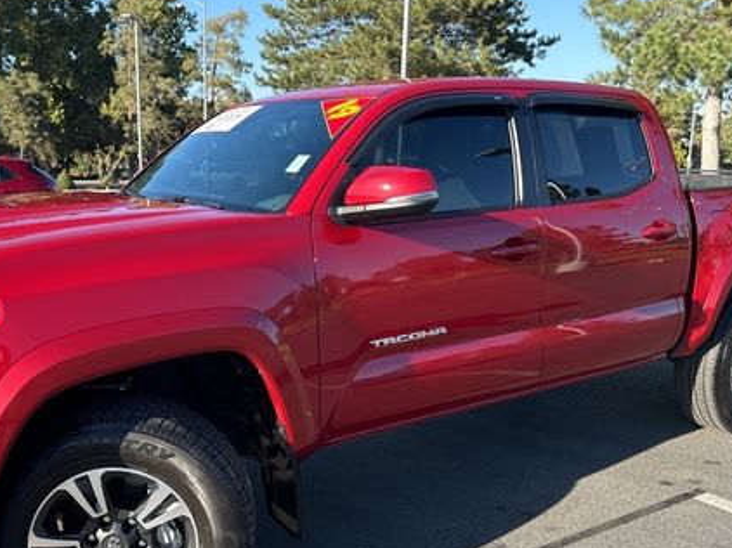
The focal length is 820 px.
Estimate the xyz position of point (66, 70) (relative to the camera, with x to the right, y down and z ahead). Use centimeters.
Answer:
(-1868, -1272, 5037)

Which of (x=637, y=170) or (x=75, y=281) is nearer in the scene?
(x=75, y=281)

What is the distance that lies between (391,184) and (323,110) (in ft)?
2.54

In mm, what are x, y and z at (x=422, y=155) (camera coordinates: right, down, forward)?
(231, -492, 3435)

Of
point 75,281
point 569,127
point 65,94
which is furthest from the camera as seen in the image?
point 65,94

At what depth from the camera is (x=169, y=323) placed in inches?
96.3

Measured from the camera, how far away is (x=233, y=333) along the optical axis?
2571 mm

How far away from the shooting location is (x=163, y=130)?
50.8 m

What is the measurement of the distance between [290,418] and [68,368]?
801mm

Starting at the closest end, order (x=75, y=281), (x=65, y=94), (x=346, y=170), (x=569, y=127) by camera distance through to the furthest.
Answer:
(x=75, y=281) → (x=346, y=170) → (x=569, y=127) → (x=65, y=94)

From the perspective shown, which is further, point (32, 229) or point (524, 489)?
point (524, 489)

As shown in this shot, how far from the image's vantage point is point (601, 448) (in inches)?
183

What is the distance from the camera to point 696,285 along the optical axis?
4.41 m

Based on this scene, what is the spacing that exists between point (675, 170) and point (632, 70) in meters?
17.3

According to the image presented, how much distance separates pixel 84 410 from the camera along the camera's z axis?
2490 mm

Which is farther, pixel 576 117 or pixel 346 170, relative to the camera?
pixel 576 117

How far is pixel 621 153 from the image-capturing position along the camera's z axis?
13.9ft

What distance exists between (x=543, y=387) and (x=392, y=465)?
98cm

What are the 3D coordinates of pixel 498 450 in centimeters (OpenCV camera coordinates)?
(72, 97, 457)

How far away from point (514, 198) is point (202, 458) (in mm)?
1798

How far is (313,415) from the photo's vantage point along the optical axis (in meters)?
2.87

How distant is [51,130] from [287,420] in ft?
167

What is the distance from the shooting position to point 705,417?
4.80m
